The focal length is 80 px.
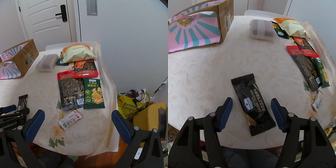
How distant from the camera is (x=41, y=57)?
0.346m

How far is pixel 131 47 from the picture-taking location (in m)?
0.377

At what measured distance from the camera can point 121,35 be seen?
1.082 feet

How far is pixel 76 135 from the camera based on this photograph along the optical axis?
0.146m

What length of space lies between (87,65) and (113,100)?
16.1 cm

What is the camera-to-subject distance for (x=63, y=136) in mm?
143

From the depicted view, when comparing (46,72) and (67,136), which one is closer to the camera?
(67,136)

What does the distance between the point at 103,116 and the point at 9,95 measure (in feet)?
1.116

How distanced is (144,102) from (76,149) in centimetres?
85.0

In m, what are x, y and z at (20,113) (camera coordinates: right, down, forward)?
(-0.147, 0.066, 0.131)

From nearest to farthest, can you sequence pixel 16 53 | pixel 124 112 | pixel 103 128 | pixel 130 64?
pixel 103 128 → pixel 16 53 → pixel 130 64 → pixel 124 112

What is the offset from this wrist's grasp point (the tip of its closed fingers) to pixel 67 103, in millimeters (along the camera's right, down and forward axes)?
(-31, 5, 65)

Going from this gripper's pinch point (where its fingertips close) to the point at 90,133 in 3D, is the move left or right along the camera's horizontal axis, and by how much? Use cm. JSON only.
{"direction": "right", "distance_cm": 2.6}

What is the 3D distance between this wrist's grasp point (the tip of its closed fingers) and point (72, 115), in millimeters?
56

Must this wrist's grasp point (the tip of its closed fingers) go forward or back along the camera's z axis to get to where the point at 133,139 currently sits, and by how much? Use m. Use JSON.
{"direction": "back", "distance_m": 0.080}

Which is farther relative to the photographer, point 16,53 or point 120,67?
point 120,67

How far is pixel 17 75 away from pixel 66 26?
102.9 cm

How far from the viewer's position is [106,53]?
0.432 meters

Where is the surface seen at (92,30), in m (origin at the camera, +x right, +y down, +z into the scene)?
(0.049, -0.262, 0.322)

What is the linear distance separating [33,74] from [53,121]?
21.0 cm

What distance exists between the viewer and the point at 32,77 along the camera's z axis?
0.848ft

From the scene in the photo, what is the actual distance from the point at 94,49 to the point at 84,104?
244 mm

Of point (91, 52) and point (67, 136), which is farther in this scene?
point (91, 52)

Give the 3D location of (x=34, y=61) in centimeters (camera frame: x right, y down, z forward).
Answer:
(-24.1, -11.3, 32.6)

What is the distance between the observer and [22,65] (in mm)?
247

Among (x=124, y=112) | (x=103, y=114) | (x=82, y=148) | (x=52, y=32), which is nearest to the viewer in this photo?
(x=82, y=148)

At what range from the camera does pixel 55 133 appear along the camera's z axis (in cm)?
14.5
